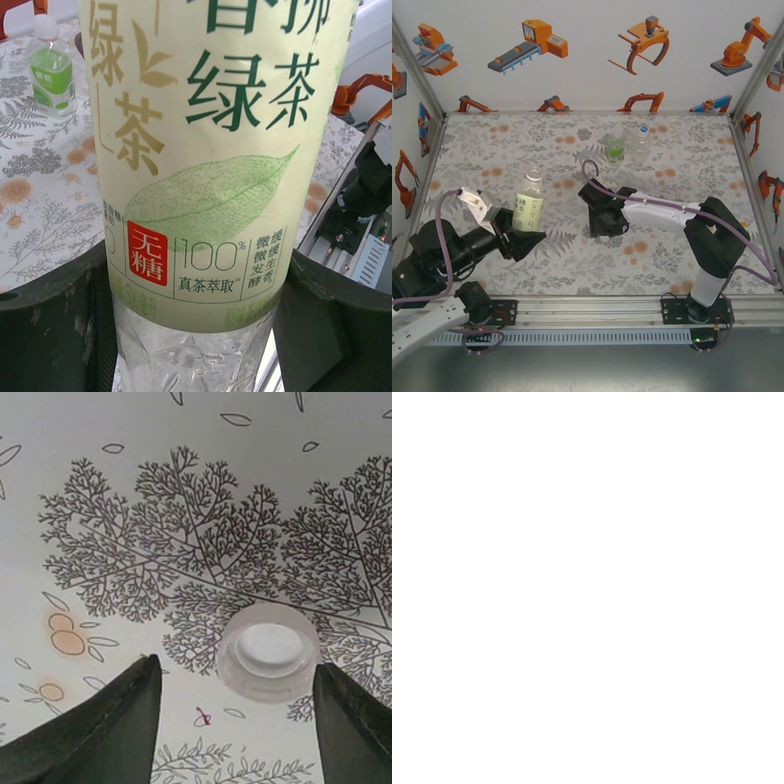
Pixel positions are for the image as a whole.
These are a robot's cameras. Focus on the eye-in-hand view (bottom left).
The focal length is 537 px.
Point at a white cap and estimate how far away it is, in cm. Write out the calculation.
Location: (267, 651)
Edge pixels: (218, 648), (320, 656)
Size in pixels = √((320 − 218)² + (656 − 648)²) = 102 px
Actual size ≈ 3.1 cm
Distance = focal length × actual size / size in pixels = 537 × 3.1 / 102 = 16.3 cm
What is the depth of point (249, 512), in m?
0.144
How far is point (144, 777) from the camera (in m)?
0.126
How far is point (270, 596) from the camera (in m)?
0.157
